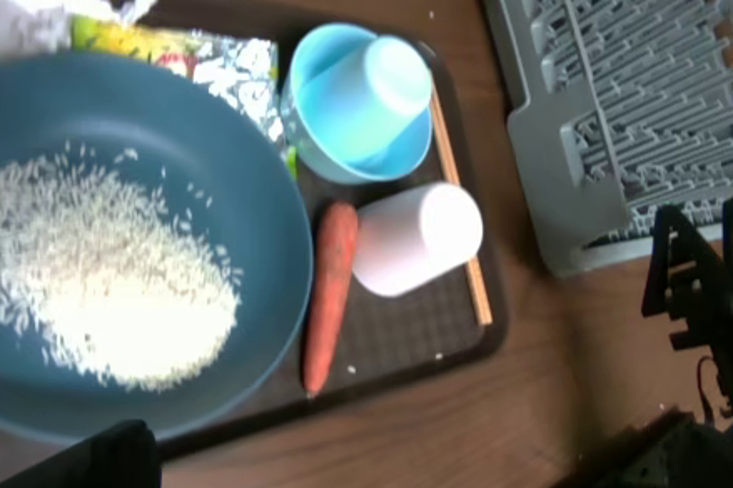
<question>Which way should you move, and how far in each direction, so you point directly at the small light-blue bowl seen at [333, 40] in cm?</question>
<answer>Left by 5.8 cm and up by 4.4 cm.</answer>
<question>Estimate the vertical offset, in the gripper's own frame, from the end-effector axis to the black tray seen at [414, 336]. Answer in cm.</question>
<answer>Down by 17.2 cm.</answer>
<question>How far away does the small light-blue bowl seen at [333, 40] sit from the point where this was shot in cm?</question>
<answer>Roughly 39.1 cm.</answer>
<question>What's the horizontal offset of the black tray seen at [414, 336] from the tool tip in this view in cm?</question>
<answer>Right by 0.1 cm.</answer>
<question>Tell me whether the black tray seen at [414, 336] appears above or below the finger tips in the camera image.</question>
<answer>Above.</answer>
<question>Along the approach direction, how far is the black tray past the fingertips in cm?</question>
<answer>Roughly 29.3 cm.</answer>
